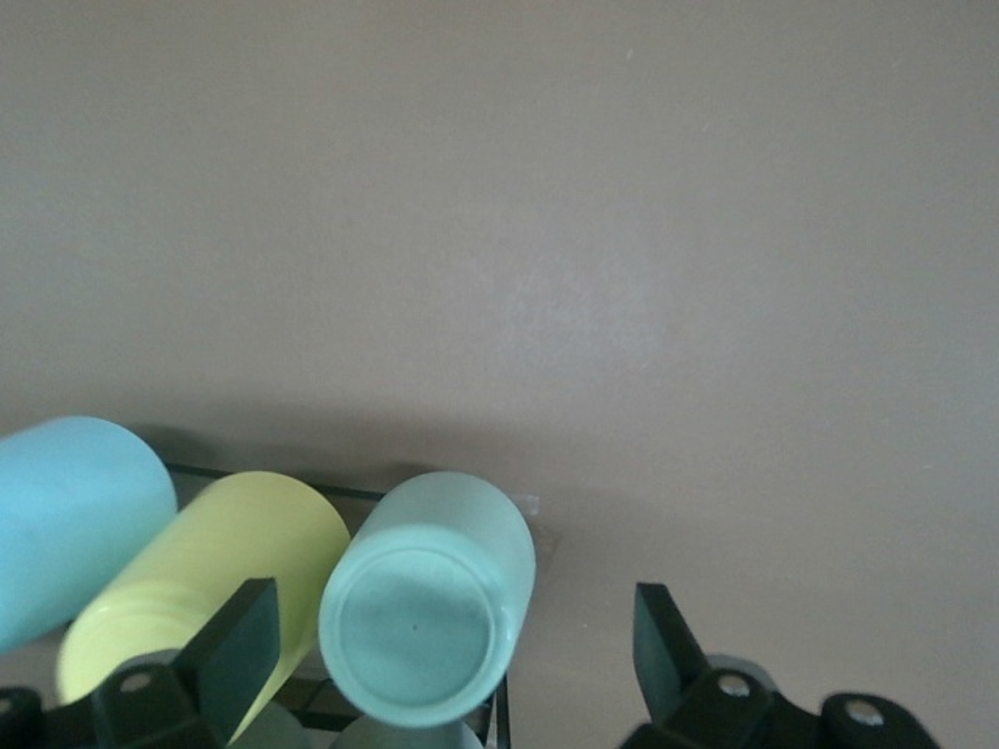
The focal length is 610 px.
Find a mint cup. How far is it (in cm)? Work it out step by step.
Position in the image: (430, 599)
Opposite edges: (337, 565), (521, 634)
Size in the image = √((521 − 337)² + (634 − 565)²) = 197 px
Real size ≈ 6.1 cm
Depth = focal length × real size ÷ size in the image = 610 × 6.1 ÷ 197 = 18.9 cm
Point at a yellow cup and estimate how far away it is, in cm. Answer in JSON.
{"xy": [211, 579], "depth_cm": 17.9}
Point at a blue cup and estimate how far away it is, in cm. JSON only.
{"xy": [71, 523], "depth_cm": 19.7}
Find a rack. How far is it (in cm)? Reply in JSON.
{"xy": [503, 726], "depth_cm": 32.1}
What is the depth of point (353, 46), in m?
0.318
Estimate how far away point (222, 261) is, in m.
0.319
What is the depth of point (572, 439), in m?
0.331
